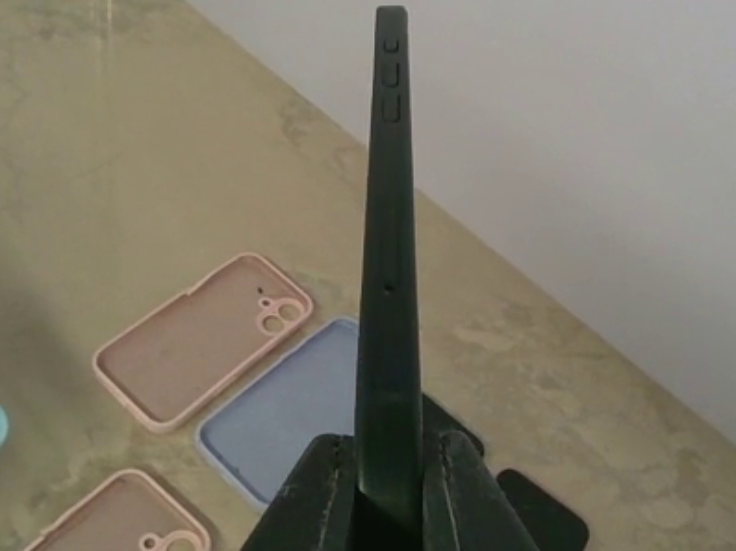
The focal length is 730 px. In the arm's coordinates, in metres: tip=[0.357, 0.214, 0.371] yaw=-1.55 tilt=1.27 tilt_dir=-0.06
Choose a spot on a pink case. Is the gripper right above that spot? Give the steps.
Pink case: pixel (190, 347)
Spot straight below the gripper: (390, 475)
Offset right in the image ≈ -0.052 m
Offset up in the image ≈ 0.256 m
Image right, in the arm's axes = (cos(yaw), sin(yaw)) = (cos(-1.55), sin(-1.55)) = (0.021, -1.000)
Image up, in the arm's axes = (-sin(yaw), cos(yaw)) = (1.000, 0.021)
Move = offset right × image right + offset up × image up = -0.052 × (0.021, -1.000) + 0.256 × (1.000, 0.021) = (0.255, 0.057) m
Target = tip + move = (0.357, 0.214) + (0.255, 0.057) = (0.612, 0.271) m
Length of the move = √(0.255² + 0.057²) = 0.261 m
Lined up (within 0.02 m)? 0.261 ≥ 0.02, so no
